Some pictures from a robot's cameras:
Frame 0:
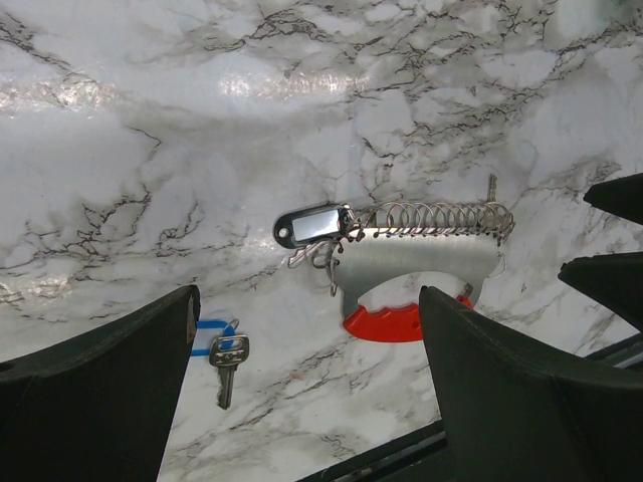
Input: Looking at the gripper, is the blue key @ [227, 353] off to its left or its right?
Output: Left
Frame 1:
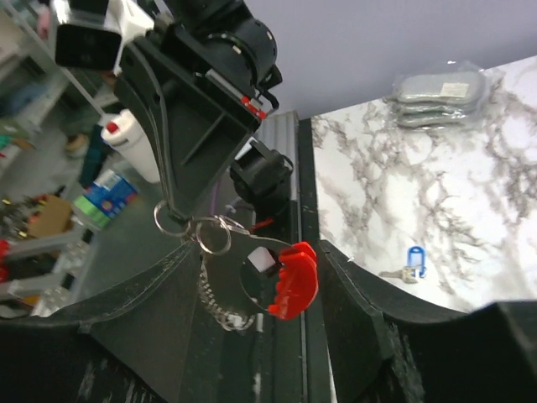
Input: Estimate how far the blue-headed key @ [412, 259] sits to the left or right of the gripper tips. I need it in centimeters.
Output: Right 21.6 cm
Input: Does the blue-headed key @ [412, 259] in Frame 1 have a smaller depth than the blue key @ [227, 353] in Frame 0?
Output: No
